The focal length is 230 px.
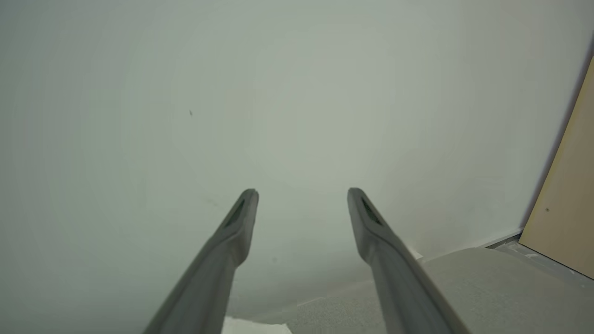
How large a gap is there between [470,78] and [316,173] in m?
0.491

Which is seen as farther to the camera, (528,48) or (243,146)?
(528,48)

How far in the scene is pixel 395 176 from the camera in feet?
1.947

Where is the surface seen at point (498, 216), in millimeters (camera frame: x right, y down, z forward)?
(852, 243, 930)

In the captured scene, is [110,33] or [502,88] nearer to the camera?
[110,33]

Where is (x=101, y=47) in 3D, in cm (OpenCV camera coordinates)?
(-26.0, -15.0, 29.6)

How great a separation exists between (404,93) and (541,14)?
22.18 inches

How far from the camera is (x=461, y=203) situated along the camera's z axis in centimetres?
77.2

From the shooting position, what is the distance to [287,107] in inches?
16.64

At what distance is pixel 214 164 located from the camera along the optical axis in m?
0.404

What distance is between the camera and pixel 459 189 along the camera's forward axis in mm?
736

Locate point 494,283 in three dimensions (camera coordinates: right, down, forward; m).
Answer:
(0.329, 0.207, 0.360)

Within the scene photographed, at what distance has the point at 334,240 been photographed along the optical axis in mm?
586

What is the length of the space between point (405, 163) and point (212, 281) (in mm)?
613

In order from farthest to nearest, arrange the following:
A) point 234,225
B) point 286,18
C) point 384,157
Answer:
point 384,157
point 286,18
point 234,225

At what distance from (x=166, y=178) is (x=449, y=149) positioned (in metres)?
0.709

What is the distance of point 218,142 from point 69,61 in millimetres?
222

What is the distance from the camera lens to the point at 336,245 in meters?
0.594

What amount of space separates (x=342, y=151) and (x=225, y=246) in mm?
450

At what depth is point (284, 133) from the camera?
436 millimetres

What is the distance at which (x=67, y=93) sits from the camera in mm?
297

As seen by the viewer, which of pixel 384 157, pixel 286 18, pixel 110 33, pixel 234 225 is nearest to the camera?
pixel 234 225
